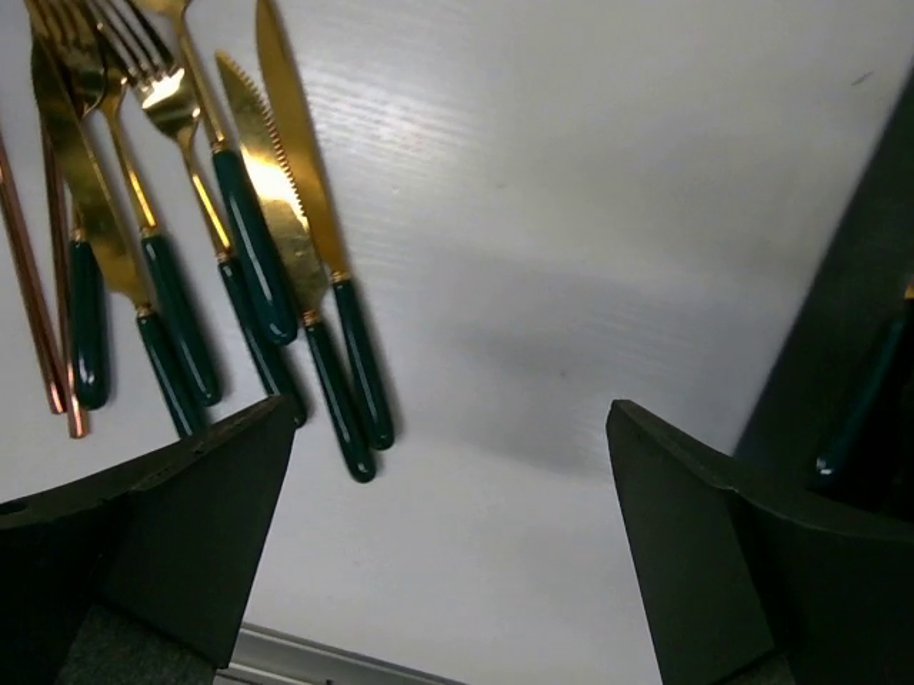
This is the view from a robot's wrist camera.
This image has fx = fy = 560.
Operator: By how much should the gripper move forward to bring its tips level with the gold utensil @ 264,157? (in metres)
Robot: 0.123
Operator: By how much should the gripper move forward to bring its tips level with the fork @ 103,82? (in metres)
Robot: 0.142
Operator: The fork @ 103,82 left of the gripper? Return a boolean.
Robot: True
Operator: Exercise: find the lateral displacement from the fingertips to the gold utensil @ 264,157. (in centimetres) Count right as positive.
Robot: -7.9
